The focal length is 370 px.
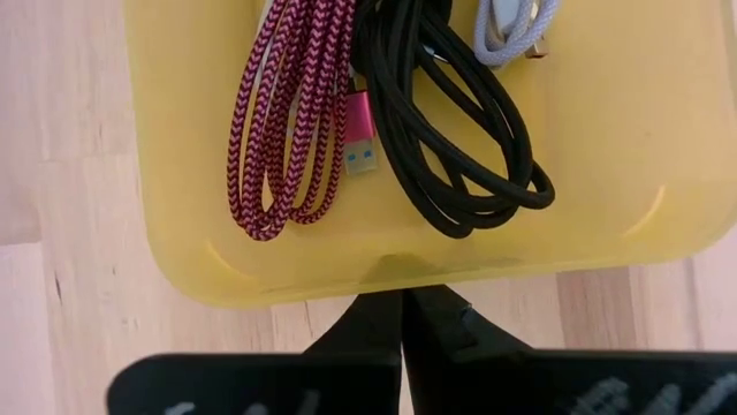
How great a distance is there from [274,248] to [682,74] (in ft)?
0.559

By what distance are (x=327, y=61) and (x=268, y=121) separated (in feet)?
0.082

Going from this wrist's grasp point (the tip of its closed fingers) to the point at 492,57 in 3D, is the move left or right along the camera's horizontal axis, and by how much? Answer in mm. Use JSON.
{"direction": "right", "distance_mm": 31}

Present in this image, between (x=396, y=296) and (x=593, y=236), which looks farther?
(x=593, y=236)

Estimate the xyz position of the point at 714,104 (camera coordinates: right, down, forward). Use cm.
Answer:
(13.2, -4.0, 14.0)

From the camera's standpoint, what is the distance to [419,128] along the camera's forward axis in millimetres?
105

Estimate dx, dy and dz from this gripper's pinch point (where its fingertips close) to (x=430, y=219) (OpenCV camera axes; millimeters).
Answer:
(10, -15, 8)

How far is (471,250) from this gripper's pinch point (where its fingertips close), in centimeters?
4.5

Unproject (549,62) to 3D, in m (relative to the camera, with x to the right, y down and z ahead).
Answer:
(0.072, -0.057, 0.144)

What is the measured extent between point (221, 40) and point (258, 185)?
0.072 m

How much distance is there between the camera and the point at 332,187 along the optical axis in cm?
13.8

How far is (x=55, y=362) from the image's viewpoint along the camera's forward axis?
151 mm

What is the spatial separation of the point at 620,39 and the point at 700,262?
92mm

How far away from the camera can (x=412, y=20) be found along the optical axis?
11.4 cm

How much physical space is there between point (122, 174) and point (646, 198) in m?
0.209

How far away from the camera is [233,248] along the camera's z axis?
0.478 ft

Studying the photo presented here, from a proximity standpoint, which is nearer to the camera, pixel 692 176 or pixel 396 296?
pixel 396 296

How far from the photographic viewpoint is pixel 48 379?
0.151 m

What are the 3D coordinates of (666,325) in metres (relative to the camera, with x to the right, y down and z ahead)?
(0.118, 0.045, 0.144)

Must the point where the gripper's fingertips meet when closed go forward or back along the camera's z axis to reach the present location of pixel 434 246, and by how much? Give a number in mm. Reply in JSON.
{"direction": "forward", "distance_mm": 34}

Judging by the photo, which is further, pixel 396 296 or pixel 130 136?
pixel 130 136

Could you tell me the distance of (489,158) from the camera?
143 mm

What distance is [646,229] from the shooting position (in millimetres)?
143

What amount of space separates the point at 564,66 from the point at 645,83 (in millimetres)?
31

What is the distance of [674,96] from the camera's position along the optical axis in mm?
141
